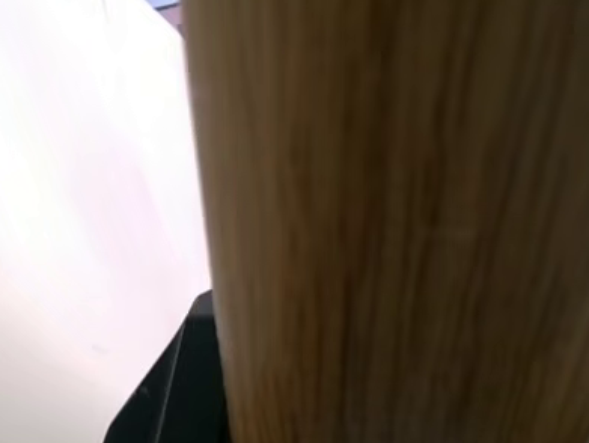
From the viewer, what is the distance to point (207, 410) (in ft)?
0.198

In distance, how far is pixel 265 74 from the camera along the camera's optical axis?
0.141ft

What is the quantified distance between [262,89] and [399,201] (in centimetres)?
1.3

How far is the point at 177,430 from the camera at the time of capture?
0.058 meters

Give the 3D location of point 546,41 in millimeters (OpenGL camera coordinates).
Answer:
(17, 12, -40)

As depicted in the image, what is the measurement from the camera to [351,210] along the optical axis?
46 millimetres

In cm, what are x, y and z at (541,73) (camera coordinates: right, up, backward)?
(1.7, 1.0, -4.1)

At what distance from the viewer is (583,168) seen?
0.045 m

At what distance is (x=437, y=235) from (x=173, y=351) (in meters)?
0.036

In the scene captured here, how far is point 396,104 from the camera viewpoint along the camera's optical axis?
42 millimetres

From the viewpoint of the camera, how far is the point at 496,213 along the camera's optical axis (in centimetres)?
4.6

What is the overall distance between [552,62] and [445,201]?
1.2cm

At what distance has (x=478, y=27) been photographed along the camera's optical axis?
40mm

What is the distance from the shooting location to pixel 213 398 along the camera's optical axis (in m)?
0.062

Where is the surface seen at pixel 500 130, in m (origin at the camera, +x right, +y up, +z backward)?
(0.015, 0.006, -0.043)
